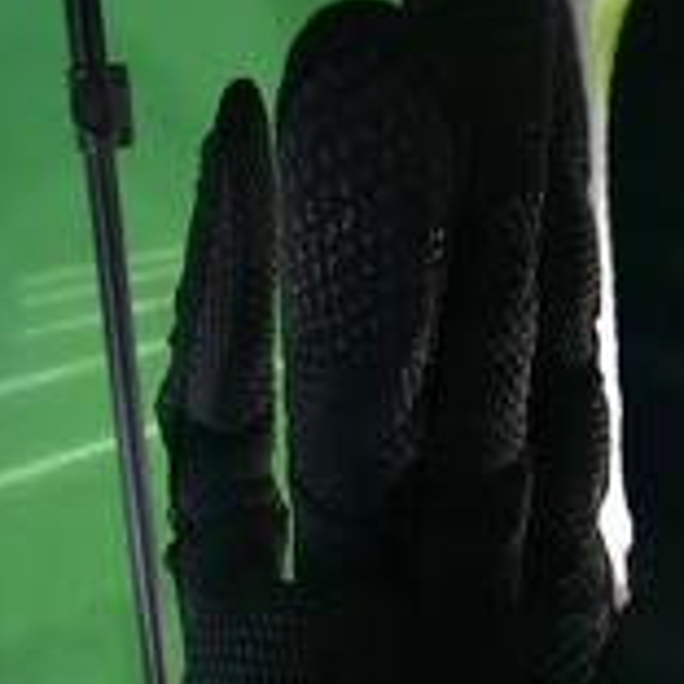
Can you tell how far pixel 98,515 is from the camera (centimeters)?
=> 116.0 cm from the camera.
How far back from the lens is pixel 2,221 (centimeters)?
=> I'd say 101.5 cm.
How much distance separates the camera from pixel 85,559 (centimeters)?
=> Roughly 116.0 cm.
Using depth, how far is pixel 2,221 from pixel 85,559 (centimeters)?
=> roughly 44.1 cm
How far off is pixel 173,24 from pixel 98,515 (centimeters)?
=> approx 63.3 cm
